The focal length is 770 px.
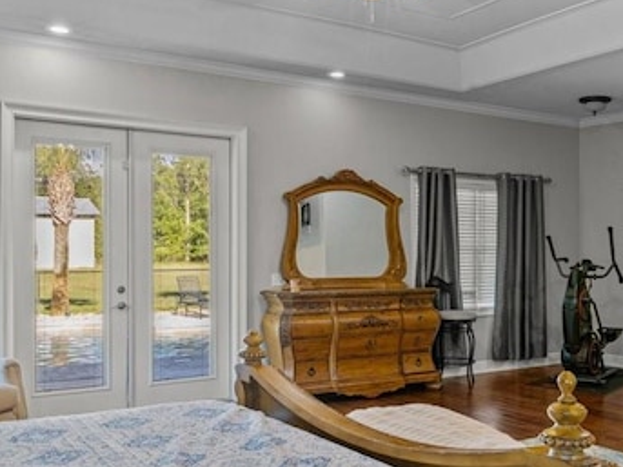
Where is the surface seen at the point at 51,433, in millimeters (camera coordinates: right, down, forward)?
(-875, 680, 2715)

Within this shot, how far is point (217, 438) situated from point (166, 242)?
3.76 metres

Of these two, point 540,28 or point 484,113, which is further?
point 484,113

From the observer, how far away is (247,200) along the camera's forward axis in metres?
6.43

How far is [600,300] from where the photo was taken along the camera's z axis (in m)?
8.27

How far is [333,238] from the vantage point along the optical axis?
22.6ft

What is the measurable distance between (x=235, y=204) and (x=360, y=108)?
1.58 metres

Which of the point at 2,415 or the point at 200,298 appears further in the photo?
the point at 200,298

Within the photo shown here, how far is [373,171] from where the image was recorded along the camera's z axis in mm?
7145

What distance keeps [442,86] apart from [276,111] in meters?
1.53

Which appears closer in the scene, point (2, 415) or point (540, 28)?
point (2, 415)

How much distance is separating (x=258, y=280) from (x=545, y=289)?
3.50m

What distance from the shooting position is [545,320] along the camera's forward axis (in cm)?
821

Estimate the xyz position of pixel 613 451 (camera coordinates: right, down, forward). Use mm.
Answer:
(1891, 1370, 4648)

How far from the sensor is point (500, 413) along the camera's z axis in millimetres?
5839

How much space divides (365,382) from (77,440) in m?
4.18

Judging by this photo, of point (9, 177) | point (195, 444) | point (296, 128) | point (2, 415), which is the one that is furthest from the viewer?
point (296, 128)

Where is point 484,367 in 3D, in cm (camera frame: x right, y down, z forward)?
(178, 138, 776)

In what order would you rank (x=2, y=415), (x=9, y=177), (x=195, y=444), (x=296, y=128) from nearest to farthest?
(x=195, y=444) < (x=2, y=415) < (x=9, y=177) < (x=296, y=128)

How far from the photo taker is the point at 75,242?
5778 mm

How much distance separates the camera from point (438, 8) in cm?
571

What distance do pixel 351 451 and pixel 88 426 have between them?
1021 millimetres

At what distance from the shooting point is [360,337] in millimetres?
6556
